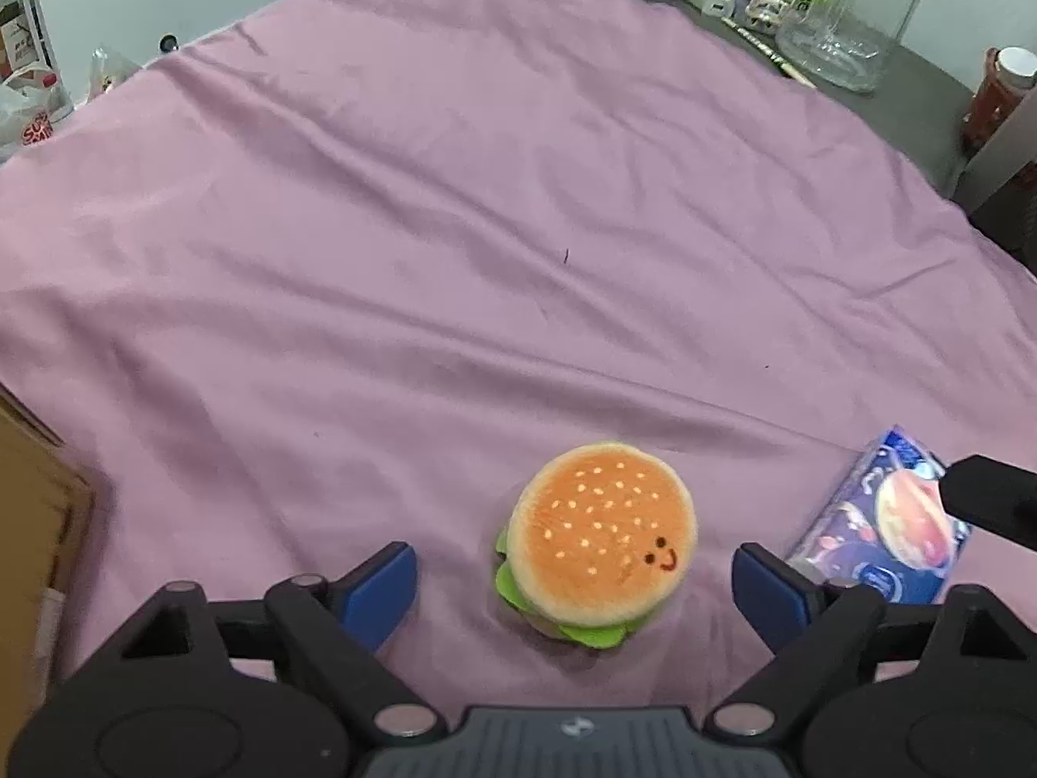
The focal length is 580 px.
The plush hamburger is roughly 4 cm across.
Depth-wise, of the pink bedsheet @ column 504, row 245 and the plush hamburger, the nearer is the plush hamburger.
